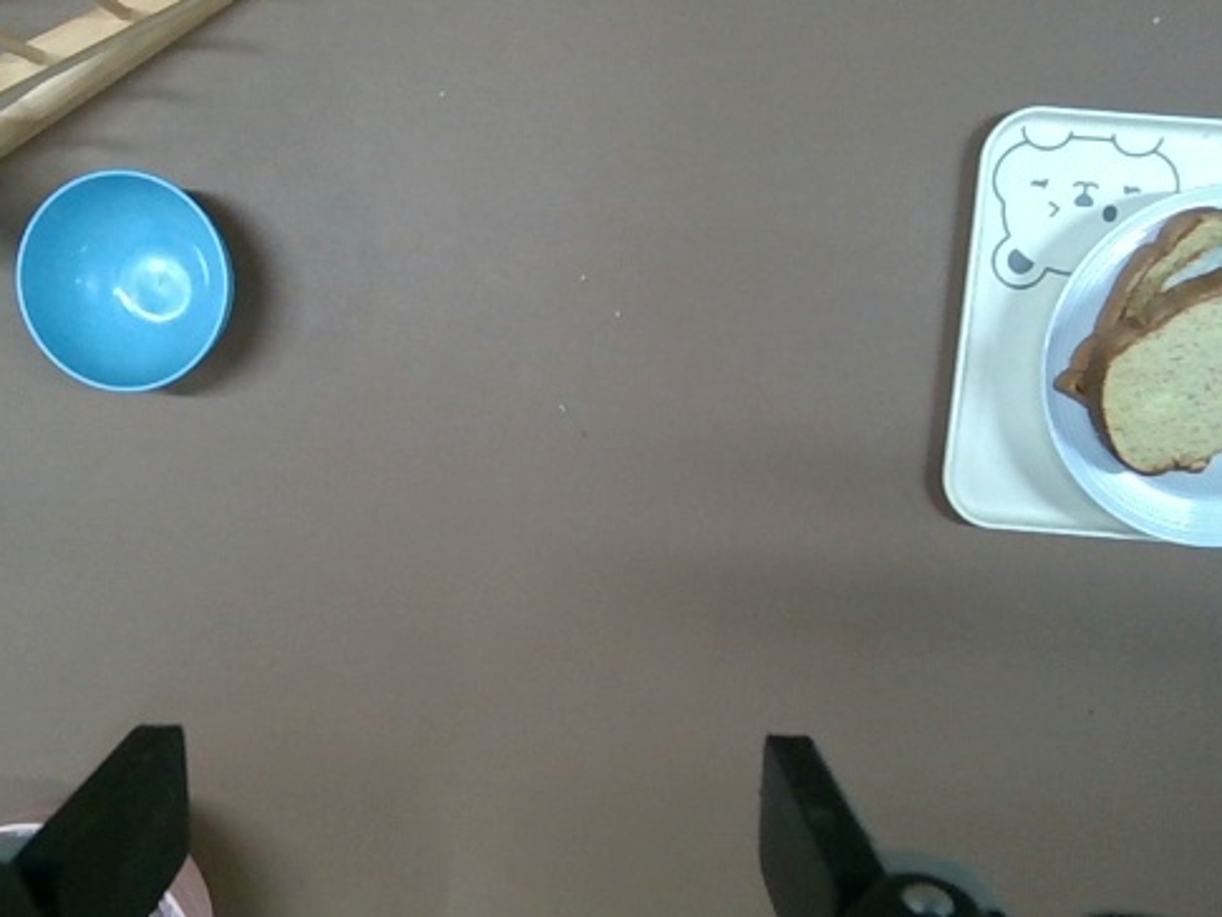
Operator: Is the blue bowl at 124,283 too wide for gripper fingers that max out at 28 centimeters?
(A) Yes
(B) No
Robot: B
Operator: what move in the camera's directions, left/right, up/down and forward/back, gets the blue bowl at 124,283 to where the tray at 1062,170 is?
(A) right by 60.0 centimeters / down by 6.9 centimeters / back by 2.3 centimeters
(B) right by 60.0 centimeters / up by 6.9 centimeters / back by 2.3 centimeters
(C) left by 60.0 centimeters / up by 6.9 centimeters / back by 2.3 centimeters
(D) left by 60.0 centimeters / down by 6.9 centimeters / back by 2.3 centimeters
Robot: B
